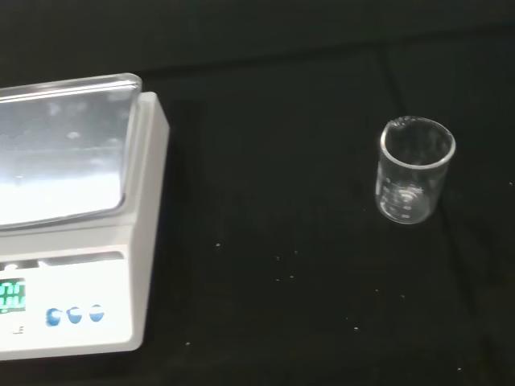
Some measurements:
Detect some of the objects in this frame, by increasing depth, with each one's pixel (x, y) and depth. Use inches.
1. white digital scale: [82, 162], 15.9 in
2. clear glass beaker: [416, 153], 15.9 in

